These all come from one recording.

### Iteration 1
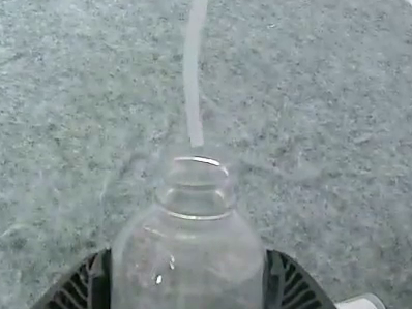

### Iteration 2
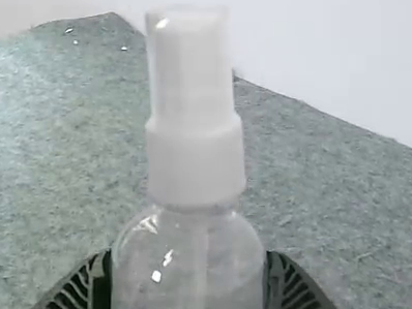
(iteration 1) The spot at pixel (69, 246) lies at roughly 8.6 inches from the camera.
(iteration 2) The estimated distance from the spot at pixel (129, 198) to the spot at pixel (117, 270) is 8.6 inches.
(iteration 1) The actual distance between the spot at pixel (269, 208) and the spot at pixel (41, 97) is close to 5.5 inches.
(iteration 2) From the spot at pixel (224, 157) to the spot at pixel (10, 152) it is 12.0 inches.
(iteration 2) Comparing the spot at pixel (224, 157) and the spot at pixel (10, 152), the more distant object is the spot at pixel (10, 152).
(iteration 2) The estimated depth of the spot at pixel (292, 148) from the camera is 15.6 inches.
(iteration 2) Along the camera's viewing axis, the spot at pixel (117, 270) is 4.5 inches out.
